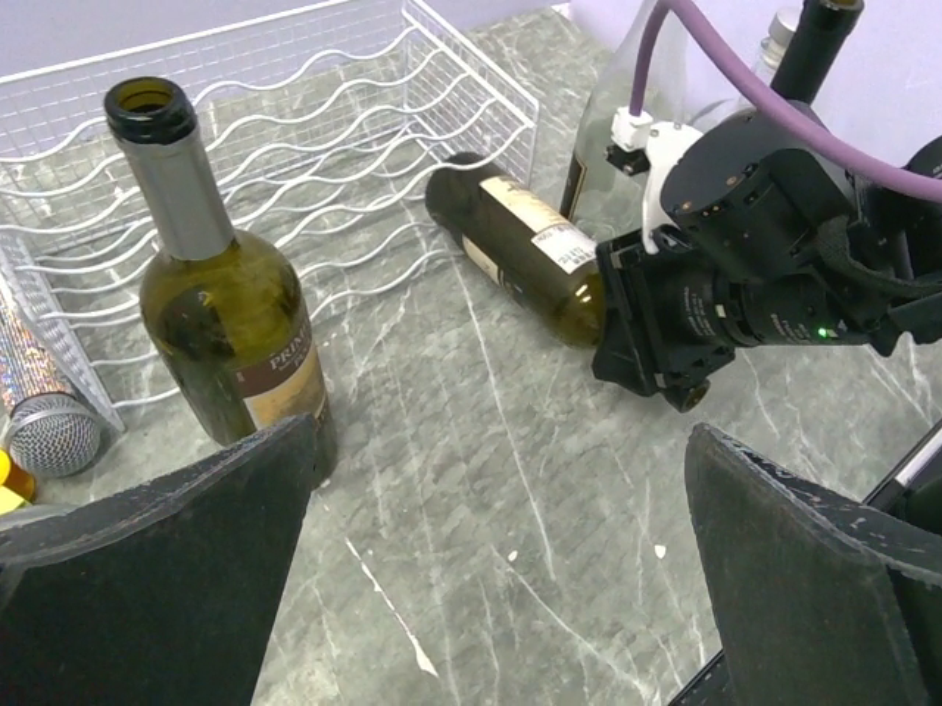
How far must you still advance to be level with the bottle located at <529, 249> in cm? Leave out the unit.
=> 28.1
Question for the scene: gripper goes 43 centimeters ahead in its facing direction — is the glittery tube located at <25, 368> still beyond it? (yes/no)
=> no
side-to-side offset of the bottle located at <529, 249> from fingertips
[cm] Leave out the unit. Count right as positive.
=> 0.6
